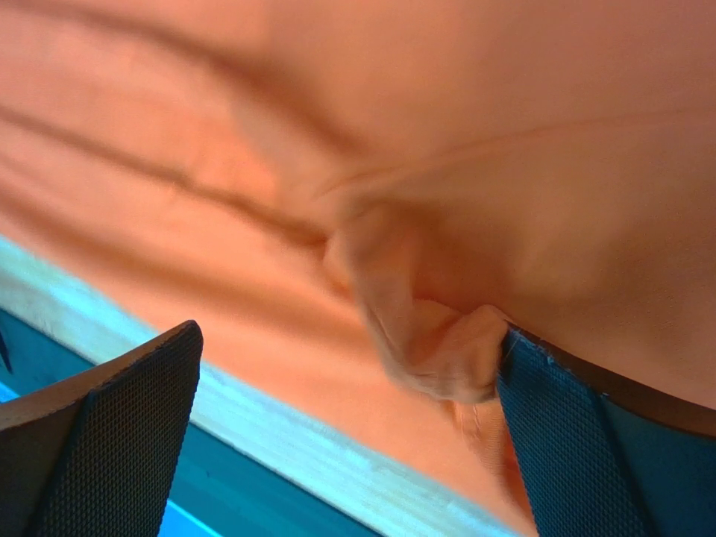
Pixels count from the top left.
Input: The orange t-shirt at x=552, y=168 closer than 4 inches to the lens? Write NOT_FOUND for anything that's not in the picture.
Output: No.
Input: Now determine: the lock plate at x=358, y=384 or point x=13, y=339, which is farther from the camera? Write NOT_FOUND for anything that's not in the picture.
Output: NOT_FOUND
